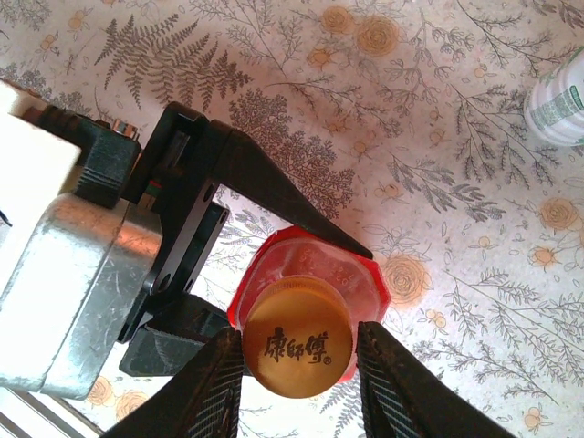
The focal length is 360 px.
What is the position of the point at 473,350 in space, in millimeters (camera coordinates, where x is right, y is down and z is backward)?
(150, 107, -294)

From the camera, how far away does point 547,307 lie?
29.1cm

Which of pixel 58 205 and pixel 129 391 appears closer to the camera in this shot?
pixel 58 205

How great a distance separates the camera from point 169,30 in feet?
1.119

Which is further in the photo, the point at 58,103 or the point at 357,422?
the point at 58,103

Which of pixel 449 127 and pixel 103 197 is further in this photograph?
pixel 449 127

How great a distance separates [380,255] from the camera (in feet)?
1.008

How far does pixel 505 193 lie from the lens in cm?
30.1

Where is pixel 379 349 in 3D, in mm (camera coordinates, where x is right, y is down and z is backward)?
(18, 27, -75)

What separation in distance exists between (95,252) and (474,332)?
0.307 meters

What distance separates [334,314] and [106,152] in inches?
2.62

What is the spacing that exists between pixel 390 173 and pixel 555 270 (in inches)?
6.22

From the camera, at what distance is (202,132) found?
134 millimetres

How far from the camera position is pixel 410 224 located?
1.006 feet

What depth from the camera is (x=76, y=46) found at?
0.349 metres

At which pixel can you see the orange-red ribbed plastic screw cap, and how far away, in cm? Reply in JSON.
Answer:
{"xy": [297, 345], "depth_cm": 9.1}

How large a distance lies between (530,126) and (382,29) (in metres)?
0.153

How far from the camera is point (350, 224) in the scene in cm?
31.1

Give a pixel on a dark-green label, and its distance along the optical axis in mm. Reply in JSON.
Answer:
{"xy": [558, 100], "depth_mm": 256}
